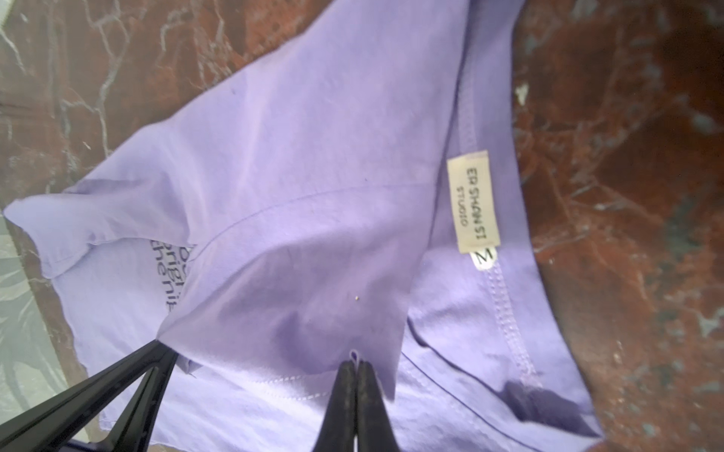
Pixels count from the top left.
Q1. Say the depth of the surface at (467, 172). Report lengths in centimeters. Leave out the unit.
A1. 11.1

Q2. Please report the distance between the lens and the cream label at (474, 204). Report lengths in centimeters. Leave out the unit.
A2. 11.2

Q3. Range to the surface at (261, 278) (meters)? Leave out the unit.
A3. 0.155

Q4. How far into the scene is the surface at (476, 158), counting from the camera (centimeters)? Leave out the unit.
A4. 10.9

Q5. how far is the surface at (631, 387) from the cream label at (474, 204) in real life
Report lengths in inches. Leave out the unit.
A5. 3.6

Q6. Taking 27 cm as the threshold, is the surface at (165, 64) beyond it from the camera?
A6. No.

